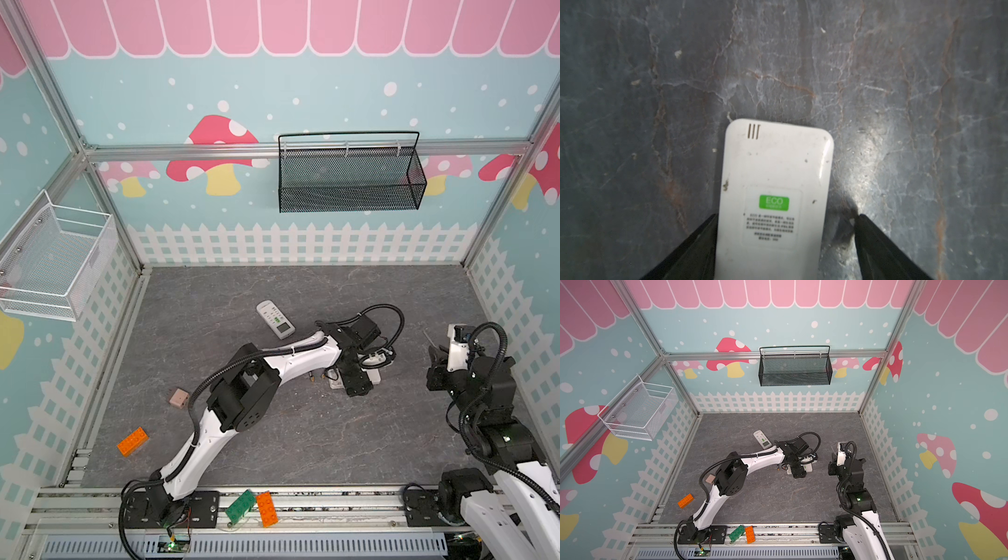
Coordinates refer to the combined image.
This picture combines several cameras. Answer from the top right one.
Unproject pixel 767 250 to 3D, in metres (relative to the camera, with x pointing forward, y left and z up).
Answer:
(0.084, 0.010, -0.058)

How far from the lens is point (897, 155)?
96 mm

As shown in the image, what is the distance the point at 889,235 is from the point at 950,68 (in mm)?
101

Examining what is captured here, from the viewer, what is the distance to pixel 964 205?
0.098 metres

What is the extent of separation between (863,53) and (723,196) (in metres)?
0.108

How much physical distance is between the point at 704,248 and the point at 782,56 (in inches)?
4.20

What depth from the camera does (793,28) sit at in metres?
0.091

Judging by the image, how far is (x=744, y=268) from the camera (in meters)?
0.085

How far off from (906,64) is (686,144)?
0.456 feet

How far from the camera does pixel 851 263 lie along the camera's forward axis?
10.0 centimetres

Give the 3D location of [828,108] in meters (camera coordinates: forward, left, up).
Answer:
(0.094, -0.025, 0.015)

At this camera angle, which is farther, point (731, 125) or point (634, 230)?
point (634, 230)

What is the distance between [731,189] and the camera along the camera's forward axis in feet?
0.266

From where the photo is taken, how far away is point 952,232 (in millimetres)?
99

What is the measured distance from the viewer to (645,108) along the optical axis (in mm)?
93

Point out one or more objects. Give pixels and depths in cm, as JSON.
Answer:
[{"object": "white remote control", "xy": [772, 169], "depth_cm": 8.0}]
